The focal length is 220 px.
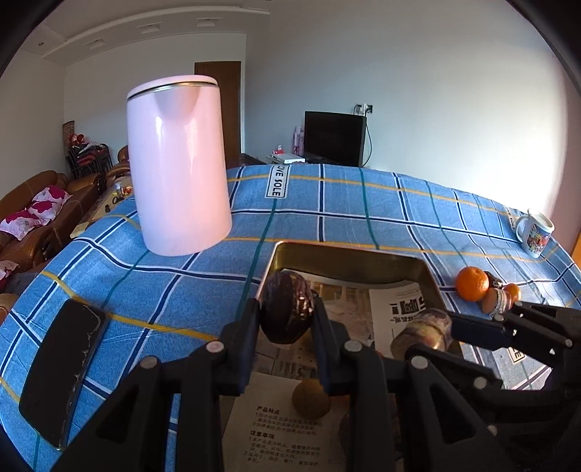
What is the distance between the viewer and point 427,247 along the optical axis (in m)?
0.286

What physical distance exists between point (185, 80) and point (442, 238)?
17.00 inches

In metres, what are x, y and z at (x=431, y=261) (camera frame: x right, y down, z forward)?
(0.202, 0.018, 0.256)

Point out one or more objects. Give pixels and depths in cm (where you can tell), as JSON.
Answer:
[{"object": "tall pink kettle", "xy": [178, 163], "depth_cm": 20.7}, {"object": "black phone", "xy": [60, 370]}, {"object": "dark brown wrinkled fruit", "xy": [288, 312], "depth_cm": 9.8}, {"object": "gold tin tray", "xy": [349, 255], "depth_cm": 20.3}, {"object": "blue checked tablecloth", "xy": [363, 203], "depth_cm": 35.9}, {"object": "printed mug", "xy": [535, 232]}]

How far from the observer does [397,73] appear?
3.377ft

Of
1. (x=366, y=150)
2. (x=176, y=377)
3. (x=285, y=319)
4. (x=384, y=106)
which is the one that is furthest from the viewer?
(x=366, y=150)

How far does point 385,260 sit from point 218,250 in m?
0.195

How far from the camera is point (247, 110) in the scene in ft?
11.461

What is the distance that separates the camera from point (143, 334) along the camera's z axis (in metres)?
0.155

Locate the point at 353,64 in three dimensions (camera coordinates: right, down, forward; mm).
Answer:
(579, -1537, 1309)

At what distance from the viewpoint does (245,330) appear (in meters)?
0.088

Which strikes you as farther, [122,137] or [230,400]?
[122,137]

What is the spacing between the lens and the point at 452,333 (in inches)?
4.00

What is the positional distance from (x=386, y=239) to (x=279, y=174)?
216mm

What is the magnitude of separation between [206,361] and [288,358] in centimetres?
9.9

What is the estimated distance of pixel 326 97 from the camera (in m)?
1.740

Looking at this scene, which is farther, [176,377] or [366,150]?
[366,150]

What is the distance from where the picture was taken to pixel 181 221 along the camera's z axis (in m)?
0.241
